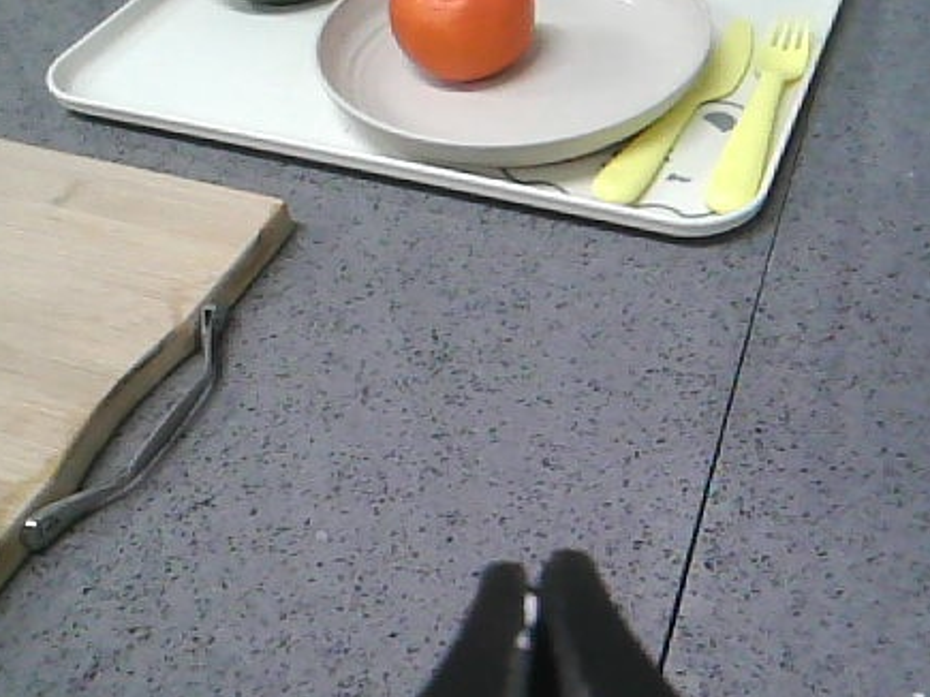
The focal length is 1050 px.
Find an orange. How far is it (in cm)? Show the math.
Location: (462, 9)
Edges: (390, 10), (533, 10)
Size in pixels = 533 - 390 = 143 px
True size: about 7.0 cm
Distance from the camera = focal length * true size / size in pixels = 1050 * 7.0 / 143 = 51.4 cm
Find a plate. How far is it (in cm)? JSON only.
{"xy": [625, 31], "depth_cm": 57.2}
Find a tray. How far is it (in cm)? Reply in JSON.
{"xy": [191, 63], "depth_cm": 57.0}
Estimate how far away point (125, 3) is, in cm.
62.4
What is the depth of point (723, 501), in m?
0.36
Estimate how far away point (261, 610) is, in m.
0.34
